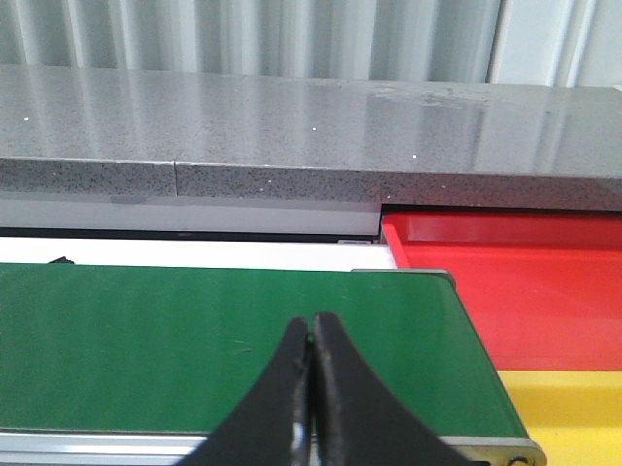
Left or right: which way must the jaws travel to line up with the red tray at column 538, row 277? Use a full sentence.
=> From the hand's current position, the red tray at column 538, row 277 is to the right.
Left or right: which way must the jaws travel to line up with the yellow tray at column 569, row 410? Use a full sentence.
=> From the hand's current position, the yellow tray at column 569, row 410 is to the right.
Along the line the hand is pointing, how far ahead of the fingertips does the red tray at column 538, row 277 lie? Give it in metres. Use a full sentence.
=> The axial distance from the jaws to the red tray at column 538, row 277 is 0.34 m.
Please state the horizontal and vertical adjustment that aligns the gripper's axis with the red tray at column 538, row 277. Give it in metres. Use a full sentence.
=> In the gripper frame, pointing the fingers straight at the red tray at column 538, row 277 calls for a shift of 0.23 m right and 0.15 m down.
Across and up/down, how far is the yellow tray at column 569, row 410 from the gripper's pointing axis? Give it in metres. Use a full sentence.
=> Aligning the claw with the yellow tray at column 569, row 410 in the gripper's frame takes 0.17 m right and 0.16 m down.
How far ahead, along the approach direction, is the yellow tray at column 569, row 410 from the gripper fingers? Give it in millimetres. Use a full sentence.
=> The along-axis distance from the fingertips to the yellow tray at column 569, row 410 works out to 156 mm.
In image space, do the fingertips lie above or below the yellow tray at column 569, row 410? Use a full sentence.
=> In the photo, the fingertips are above the yellow tray at column 569, row 410.
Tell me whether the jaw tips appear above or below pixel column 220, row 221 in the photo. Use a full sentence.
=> In the photo, the jaw tips are below pixel column 220, row 221.
